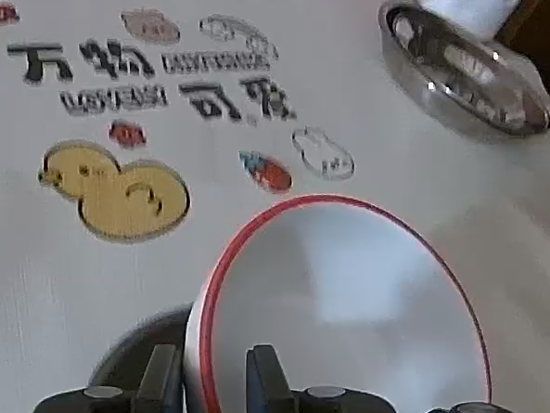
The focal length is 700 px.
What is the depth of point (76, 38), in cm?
38.4
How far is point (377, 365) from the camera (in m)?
0.179
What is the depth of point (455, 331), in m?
0.174
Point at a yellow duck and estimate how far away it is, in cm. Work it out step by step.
Position in the image: (114, 194)
Edge pixels: (39, 175), (185, 216)
Apparent size = √((185 − 39)² + (216 − 175)²) = 152 px
Real size ≈ 7.0 cm
Depth = focal length × real size ÷ apparent size = 700 × 7.0 ÷ 152 = 32.2 cm
